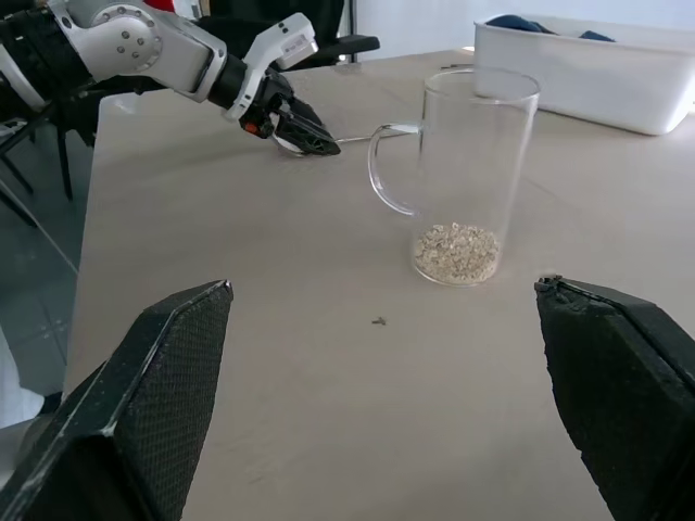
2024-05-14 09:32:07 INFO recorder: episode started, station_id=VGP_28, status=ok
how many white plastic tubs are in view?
one
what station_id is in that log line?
VGP_28
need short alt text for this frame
Wrist camera view of a clear container with some pale flakes in the bottom, with a second robot arm nearby.
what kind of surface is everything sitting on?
a plain beige-grey tabletop
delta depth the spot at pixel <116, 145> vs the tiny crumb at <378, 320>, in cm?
Around 23.9cm.
